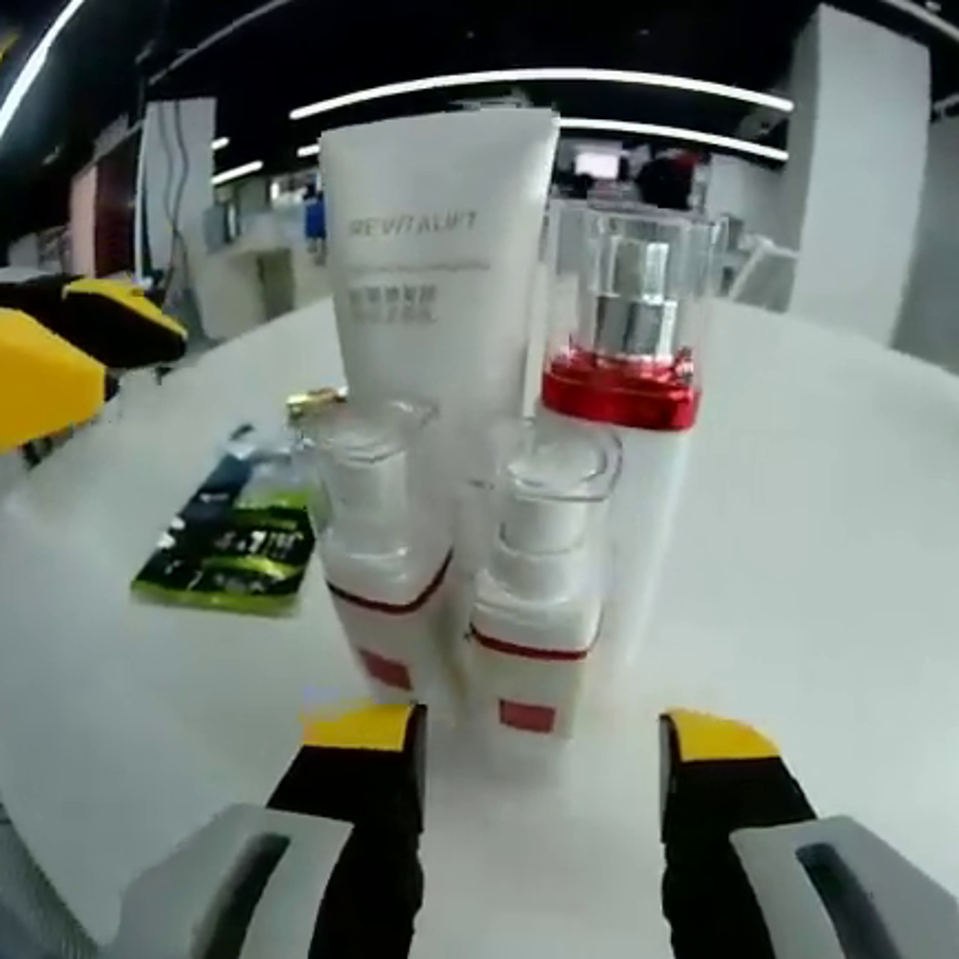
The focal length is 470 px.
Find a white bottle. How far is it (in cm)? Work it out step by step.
Position in the image: (539, 601)
Edges: (484, 568), (603, 587)
Span in pixels = √((603 − 484)² + (587 − 568)²) = 121 px
Real span ≈ 2.5 cm
Depth = focal length × real span ÷ span in pixels = 470 × 2.5 ÷ 121 = 9.7 cm
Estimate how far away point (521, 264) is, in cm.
9.5
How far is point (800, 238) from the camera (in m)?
2.12
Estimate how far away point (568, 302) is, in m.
0.10
